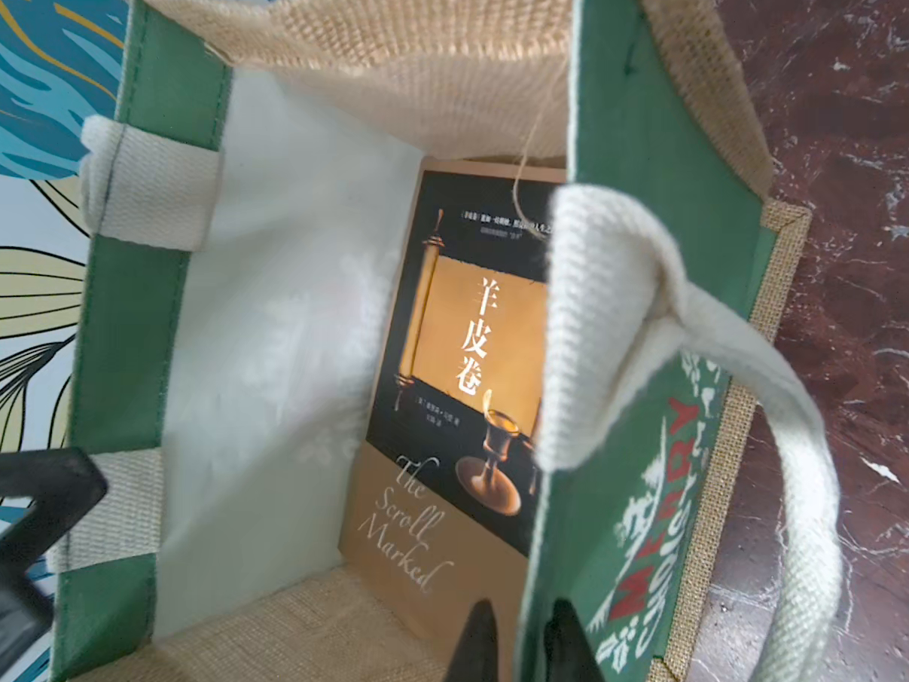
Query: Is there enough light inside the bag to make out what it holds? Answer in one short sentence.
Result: Yes, the inside of the bag is lit well enough to see what it holds.
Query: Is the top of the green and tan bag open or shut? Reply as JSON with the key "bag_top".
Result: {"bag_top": "open"}
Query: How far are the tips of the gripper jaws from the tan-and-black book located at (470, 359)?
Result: 14.5 cm
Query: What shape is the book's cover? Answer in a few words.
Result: Rectangular
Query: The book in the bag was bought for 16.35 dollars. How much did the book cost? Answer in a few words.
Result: 16.35 dollars
